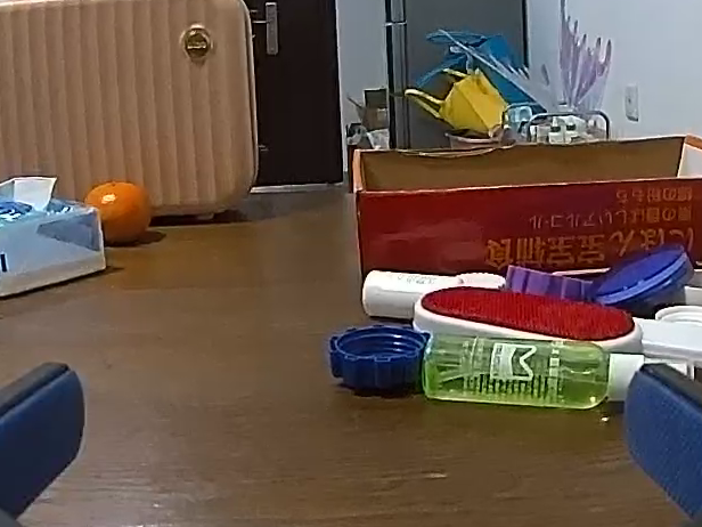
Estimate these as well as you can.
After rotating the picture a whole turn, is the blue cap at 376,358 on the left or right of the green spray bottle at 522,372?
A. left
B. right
A

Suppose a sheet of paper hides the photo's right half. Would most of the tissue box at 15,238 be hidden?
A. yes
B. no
B

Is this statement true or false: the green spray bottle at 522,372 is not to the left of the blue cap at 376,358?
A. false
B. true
B

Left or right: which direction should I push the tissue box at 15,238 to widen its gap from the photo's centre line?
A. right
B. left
B

